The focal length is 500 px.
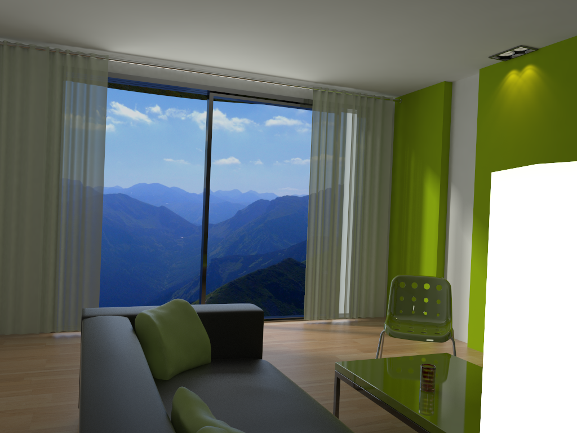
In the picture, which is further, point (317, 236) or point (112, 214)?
point (112, 214)

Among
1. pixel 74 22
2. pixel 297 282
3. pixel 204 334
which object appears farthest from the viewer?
pixel 297 282

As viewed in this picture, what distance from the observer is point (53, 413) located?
286 centimetres

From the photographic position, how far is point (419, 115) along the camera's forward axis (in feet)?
18.2

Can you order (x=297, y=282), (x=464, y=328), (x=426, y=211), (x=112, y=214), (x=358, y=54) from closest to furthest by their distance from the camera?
(x=358, y=54) < (x=464, y=328) < (x=426, y=211) < (x=112, y=214) < (x=297, y=282)

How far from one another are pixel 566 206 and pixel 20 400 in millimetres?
3450

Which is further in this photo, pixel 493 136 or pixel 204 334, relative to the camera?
pixel 493 136

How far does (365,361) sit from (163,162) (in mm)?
8984

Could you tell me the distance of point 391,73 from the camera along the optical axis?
4.97m

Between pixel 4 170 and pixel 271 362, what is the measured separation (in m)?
2.85

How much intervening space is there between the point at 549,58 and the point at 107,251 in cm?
911

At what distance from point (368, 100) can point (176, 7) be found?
280cm

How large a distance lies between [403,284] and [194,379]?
12.4ft

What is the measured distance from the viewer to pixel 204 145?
11361 mm

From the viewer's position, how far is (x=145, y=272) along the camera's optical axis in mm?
10978

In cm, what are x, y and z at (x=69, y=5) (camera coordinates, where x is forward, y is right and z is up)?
(362, -159, 152)

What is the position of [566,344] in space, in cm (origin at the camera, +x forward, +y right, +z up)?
(30, 17, -8)

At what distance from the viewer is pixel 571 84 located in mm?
3821

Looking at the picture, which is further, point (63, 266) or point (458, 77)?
point (458, 77)

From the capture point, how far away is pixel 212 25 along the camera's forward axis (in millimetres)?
3882

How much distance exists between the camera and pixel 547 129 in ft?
13.1

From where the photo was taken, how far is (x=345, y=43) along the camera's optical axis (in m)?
4.17

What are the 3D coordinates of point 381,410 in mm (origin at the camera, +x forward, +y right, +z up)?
(3103, 579, -1205)
